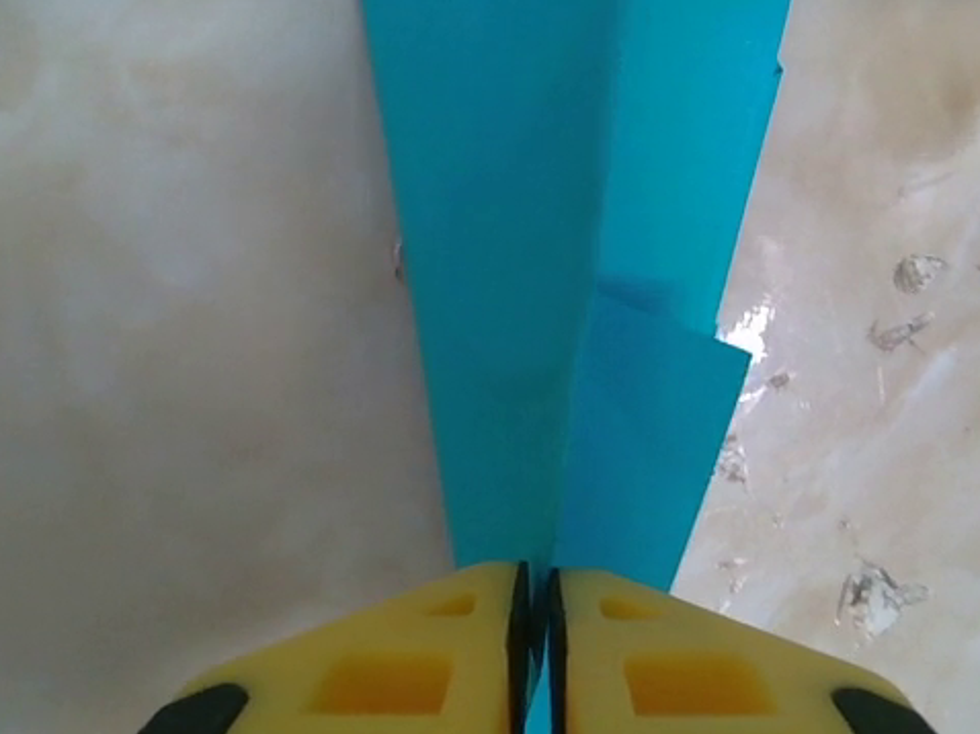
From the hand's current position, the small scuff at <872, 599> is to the right.
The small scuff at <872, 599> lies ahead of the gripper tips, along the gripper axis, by 3 cm.
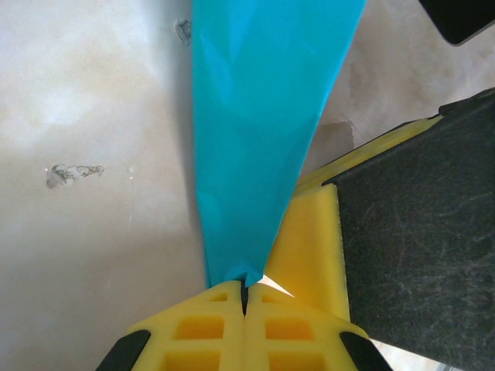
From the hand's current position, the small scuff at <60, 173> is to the left.
